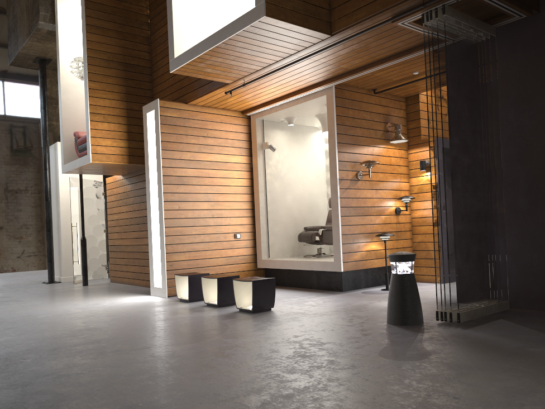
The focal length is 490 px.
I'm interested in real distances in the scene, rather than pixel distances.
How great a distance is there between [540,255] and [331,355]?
2800 mm

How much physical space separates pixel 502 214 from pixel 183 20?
14.9 feet

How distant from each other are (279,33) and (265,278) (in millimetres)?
2777

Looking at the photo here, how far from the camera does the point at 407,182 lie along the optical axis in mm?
8261

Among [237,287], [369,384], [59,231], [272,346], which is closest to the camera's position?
[369,384]

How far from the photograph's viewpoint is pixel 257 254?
8.65 metres

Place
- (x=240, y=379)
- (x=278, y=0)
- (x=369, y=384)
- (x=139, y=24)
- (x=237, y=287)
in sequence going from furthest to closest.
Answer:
1. (x=139, y=24)
2. (x=237, y=287)
3. (x=278, y=0)
4. (x=240, y=379)
5. (x=369, y=384)

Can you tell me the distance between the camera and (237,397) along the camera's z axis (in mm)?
2828

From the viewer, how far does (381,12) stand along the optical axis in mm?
5004

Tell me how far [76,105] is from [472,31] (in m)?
7.34

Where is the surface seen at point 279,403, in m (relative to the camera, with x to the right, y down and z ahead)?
(0.04, 1.10, 2.71)

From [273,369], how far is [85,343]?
2049 mm

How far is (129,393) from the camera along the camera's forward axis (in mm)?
2985

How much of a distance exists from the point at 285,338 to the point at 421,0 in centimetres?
339

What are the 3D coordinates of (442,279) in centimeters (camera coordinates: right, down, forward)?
(163, 72, 472)

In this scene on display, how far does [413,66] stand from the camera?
6705 millimetres

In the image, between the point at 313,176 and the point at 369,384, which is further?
the point at 313,176

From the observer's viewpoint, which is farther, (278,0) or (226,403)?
(278,0)

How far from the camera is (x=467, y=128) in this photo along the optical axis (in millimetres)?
4834

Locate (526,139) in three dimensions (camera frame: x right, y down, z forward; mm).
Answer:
(2676, -682, 5248)

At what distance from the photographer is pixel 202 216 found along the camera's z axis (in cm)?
808

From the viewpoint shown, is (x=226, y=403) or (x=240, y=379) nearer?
(x=226, y=403)

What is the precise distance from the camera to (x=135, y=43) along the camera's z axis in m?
8.84
